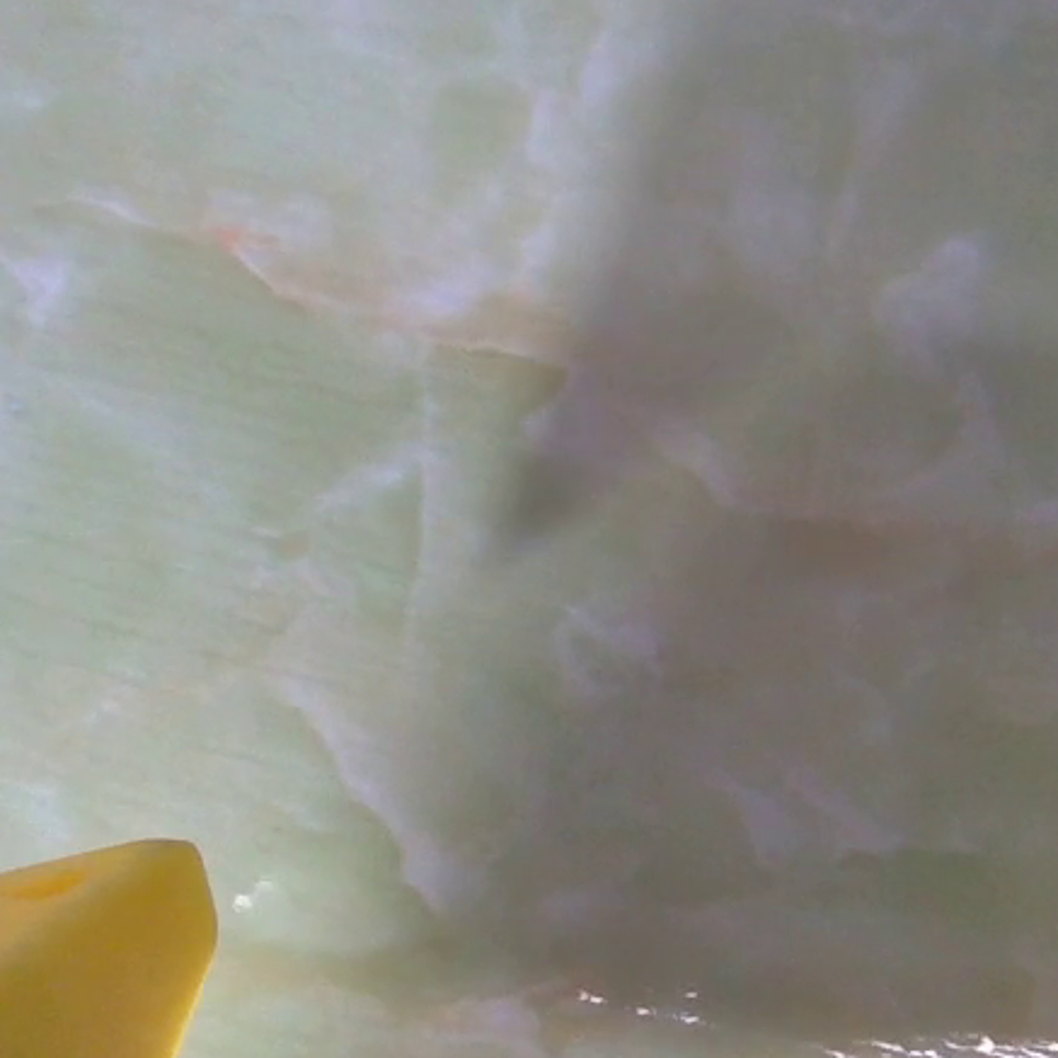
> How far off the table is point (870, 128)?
0.0 cm
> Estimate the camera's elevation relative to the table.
10.7 cm
